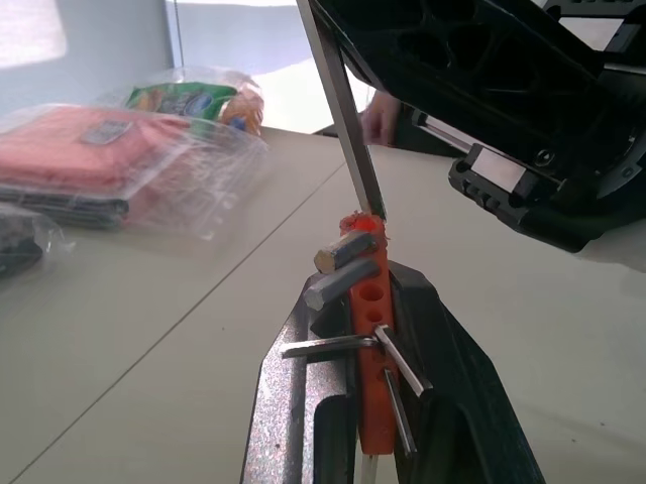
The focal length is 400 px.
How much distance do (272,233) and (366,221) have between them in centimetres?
33.1

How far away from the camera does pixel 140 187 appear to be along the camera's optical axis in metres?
0.384

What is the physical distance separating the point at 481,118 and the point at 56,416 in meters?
0.262

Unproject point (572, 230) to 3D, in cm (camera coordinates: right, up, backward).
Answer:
(6.4, 0.4, -10.0)

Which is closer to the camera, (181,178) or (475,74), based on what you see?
(475,74)

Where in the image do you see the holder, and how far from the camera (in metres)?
(368, 334), 0.071 metres

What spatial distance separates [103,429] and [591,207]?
24.9 centimetres

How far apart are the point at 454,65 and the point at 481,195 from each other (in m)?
0.050

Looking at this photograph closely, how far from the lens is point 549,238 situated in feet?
0.339

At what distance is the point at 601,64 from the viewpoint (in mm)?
82

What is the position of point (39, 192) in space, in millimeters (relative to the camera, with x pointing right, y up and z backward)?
(-266, 52, -376)

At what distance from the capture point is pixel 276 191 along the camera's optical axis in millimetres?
490

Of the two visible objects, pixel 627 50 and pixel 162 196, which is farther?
pixel 162 196

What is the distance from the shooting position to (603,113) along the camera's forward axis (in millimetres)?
85

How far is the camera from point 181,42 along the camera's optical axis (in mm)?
940

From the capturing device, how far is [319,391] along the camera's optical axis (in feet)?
0.195

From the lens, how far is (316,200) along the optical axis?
478 millimetres

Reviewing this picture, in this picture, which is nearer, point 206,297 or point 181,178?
point 206,297
